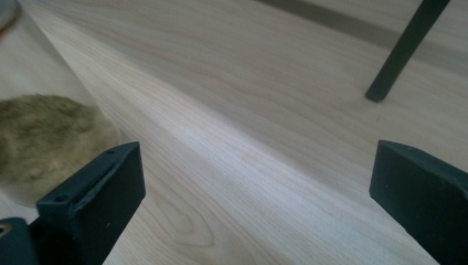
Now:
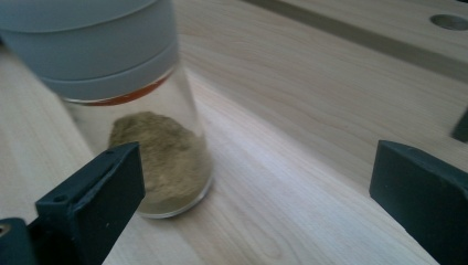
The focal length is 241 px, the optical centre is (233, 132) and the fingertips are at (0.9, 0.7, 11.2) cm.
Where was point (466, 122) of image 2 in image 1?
[379, 83]
